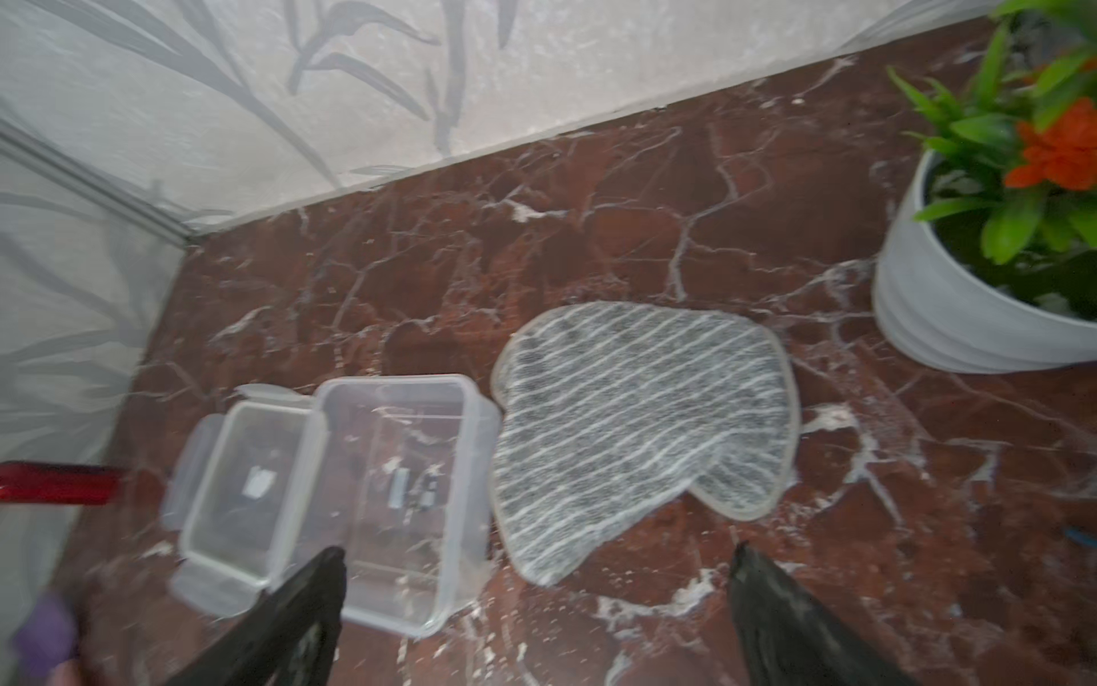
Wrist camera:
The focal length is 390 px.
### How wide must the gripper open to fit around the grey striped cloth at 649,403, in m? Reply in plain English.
The true width of the grey striped cloth at 649,403 is 0.165 m.

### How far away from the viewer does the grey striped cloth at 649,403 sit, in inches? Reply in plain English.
From the lens, the grey striped cloth at 649,403 is about 12.4 in away.

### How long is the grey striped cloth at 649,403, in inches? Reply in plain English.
A ruler laid along the grey striped cloth at 649,403 would read about 9.5 in.

